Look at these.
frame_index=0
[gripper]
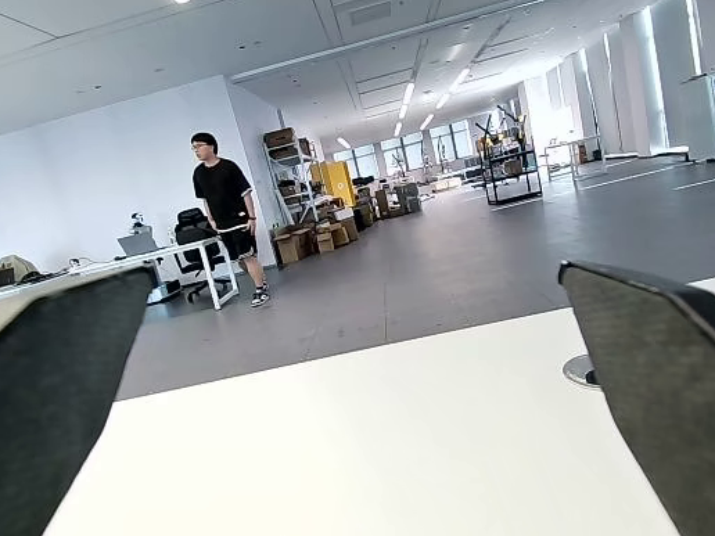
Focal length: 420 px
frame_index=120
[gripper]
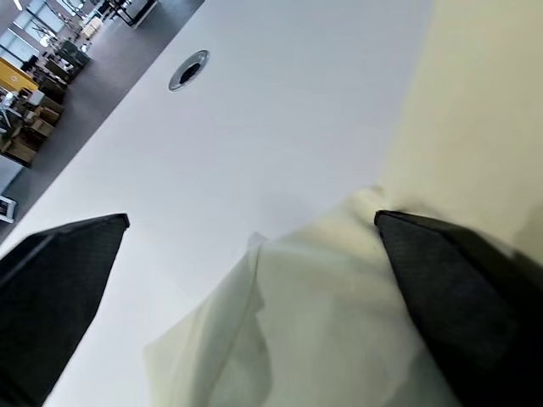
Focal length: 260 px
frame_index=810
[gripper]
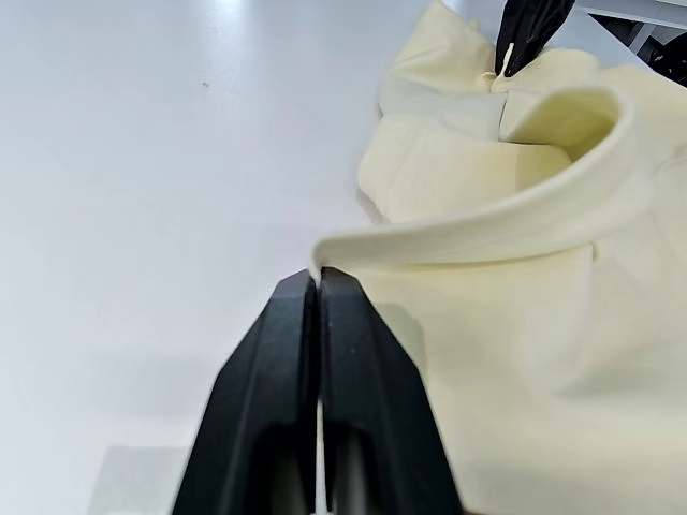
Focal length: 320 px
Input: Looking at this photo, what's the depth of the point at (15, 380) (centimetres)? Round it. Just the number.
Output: 10
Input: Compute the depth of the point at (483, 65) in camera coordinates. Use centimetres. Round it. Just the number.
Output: 26
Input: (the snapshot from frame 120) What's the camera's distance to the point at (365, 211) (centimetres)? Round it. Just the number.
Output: 10
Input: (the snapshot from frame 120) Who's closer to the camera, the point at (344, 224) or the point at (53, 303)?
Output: point at (53, 303)
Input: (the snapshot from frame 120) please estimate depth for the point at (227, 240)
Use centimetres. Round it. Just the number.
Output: 14
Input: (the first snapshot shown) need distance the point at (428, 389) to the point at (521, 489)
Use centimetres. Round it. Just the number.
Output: 16
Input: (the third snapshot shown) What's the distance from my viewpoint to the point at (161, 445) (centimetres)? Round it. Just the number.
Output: 9
